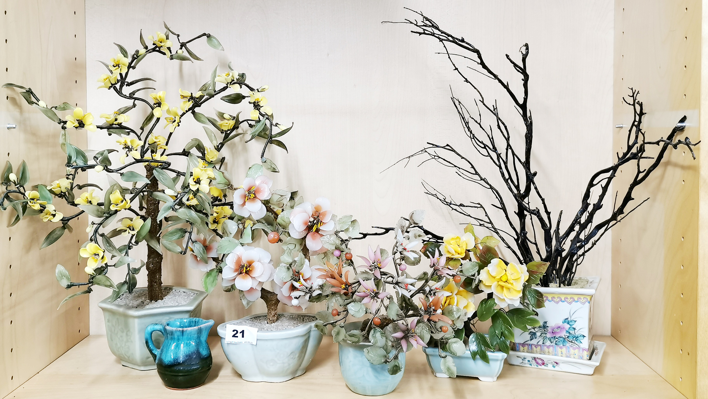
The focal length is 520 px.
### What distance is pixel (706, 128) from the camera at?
Looks like 645 millimeters.

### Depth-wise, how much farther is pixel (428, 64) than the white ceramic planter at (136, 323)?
Around 132 millimeters deeper.

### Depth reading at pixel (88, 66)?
It's roughly 893 millimeters from the lens.

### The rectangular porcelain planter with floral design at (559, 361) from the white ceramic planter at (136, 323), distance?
Somewhere around 609 millimeters.

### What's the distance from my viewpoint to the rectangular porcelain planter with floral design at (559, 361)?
About 744 millimeters from the camera.

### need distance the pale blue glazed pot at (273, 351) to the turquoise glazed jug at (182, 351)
Estimated: 121 millimeters.

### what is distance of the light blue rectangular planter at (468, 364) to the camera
I'd say 728 millimeters.

